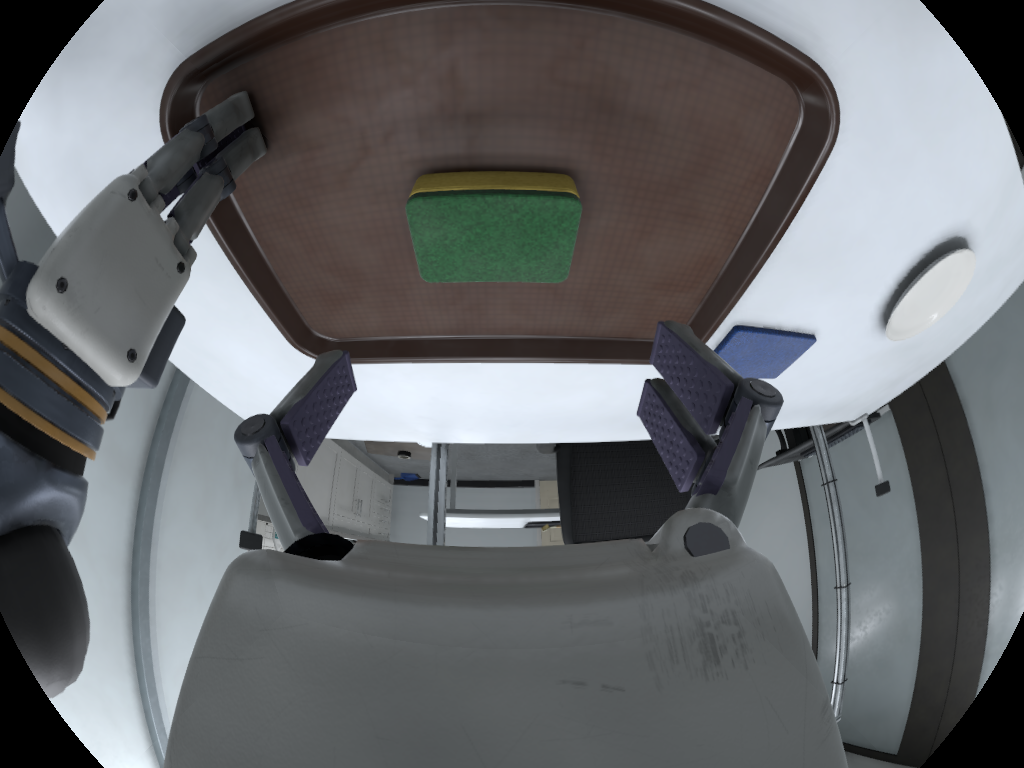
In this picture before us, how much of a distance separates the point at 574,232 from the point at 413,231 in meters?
0.090

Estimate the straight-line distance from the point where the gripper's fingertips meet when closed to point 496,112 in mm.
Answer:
135

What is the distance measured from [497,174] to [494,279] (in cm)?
6.7

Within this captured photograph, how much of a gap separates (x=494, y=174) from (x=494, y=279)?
0.067 m

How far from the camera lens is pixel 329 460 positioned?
2.389 m

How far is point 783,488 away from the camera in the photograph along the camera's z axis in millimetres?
1789

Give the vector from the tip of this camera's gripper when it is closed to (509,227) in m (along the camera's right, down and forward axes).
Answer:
(0.003, -0.080, 0.041)

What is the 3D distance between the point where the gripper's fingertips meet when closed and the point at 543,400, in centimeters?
31.7

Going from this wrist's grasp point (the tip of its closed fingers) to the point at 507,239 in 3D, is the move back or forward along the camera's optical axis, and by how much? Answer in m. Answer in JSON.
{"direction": "forward", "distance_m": 0.048}

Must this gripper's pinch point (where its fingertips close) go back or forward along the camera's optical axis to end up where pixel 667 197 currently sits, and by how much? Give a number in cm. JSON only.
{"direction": "forward", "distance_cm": 4.8}

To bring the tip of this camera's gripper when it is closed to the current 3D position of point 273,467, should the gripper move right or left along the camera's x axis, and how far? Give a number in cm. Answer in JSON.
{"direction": "left", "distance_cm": 5.5}

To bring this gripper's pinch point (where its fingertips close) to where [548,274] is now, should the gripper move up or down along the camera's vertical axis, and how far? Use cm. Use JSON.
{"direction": "up", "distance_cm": 6.3}

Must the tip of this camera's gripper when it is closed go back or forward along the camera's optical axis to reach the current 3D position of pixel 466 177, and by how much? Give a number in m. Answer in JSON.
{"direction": "forward", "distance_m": 0.032}

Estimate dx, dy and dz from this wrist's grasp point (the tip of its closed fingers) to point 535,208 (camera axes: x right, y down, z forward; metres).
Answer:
(0.017, -0.086, 0.030)

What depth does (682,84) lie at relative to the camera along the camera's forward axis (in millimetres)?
111

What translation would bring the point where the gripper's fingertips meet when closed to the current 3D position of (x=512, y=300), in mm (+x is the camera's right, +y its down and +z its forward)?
(5, -62, 140)

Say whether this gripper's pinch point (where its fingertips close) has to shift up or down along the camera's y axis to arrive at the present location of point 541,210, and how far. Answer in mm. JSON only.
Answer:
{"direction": "up", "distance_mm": 85}

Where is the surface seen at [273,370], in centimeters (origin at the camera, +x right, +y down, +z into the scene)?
(-30.8, -1.7, 36.0)

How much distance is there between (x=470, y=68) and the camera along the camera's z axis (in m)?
0.113

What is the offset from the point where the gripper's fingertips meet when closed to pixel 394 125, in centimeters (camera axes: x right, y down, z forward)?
(-5.9, -13.4, 0.7)
